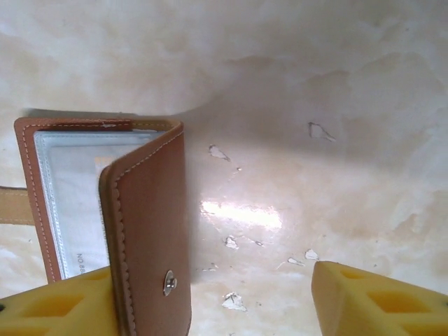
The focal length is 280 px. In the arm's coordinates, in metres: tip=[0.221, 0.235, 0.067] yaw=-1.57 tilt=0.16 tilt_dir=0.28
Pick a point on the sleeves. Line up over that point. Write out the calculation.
Sleeves: pixel (70, 189)
Spot straight below the gripper: (229, 203)
Offset right in the picture ≈ -0.080 m
Offset up in the picture ≈ 0.012 m
Picture right, in the arm's axes = (cos(yaw), sin(yaw)) = (cos(-1.57), sin(-1.57)) = (0.001, -1.000)
Picture up, in the arm's axes = (-sin(yaw), cos(yaw)) = (1.000, 0.001)
Move = offset right * picture right + offset up * picture up = -0.080 * (0.001, -1.000) + 0.012 * (1.000, 0.001) = (0.012, 0.080) m
Goal = tip + move = (0.221, 0.235) + (0.012, 0.080) = (0.233, 0.315) m
Distance to move = sqrt(0.012^2 + 0.080^2) = 0.081 m
Lined up already (within 0.02 m)? 0.081 >= 0.02, so no
